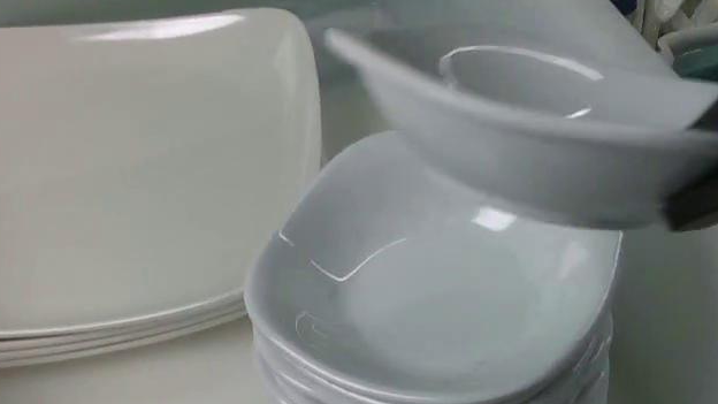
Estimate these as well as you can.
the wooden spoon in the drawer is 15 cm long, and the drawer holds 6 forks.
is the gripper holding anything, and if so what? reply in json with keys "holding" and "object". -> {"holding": true, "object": "bowl"}
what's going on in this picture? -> a pale bowl is held above a stack of similar bowls, next to a stack of off-white squarish plates.
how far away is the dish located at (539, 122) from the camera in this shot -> 22.9 centimetres
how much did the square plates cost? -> can't tell from a photo
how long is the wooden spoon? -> the wooden spoon is 15 cm long.
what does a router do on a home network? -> passes data between devices and the internet
